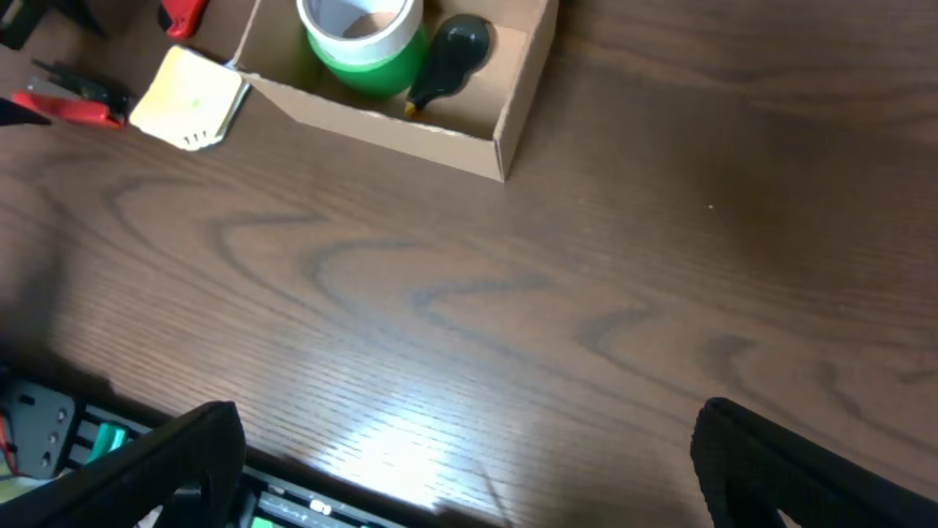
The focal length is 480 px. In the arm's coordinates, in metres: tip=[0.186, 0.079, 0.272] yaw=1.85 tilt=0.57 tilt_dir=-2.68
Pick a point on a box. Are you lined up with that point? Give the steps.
Box: pixel (460, 147)
Where the gripper would land: (509, 353)
Gap right in the image ≈ -0.029 m
Gap up in the image ≈ 0.141 m
Image right, in the arm's axes = (cos(yaw), sin(yaw)) = (cos(1.85), sin(1.85)) = (-0.276, 0.961)
Image up, in the arm's axes = (-sin(yaw), cos(yaw)) = (-0.961, -0.276)
Move = gap right × image right + gap up × image up = -0.029 × (-0.276, 0.961) + 0.141 × (-0.961, -0.276) = (-0.127, -0.067) m
Target = tip + move = (0.186, 0.079) + (-0.127, -0.067) = (0.059, 0.012) m
Length of the move = √((-0.127)² + (-0.067)²) = 0.144 m
Lined up (within 0.02 m)? 0.144 ≥ 0.02, so no
